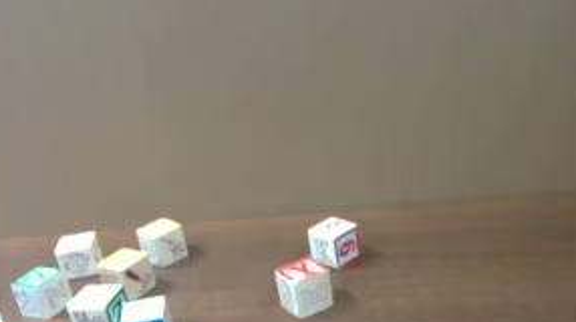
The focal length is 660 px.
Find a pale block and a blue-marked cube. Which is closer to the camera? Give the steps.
Pale block: at (39, 288), depth ~ 49.9 cm
Blue-marked cube: at (148, 318), depth ~ 43.7 cm
Depths: 43.7 < 49.9
Closer to the camera: blue-marked cube
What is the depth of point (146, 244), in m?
0.565
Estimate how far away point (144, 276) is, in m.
0.523
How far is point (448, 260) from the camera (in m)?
0.520
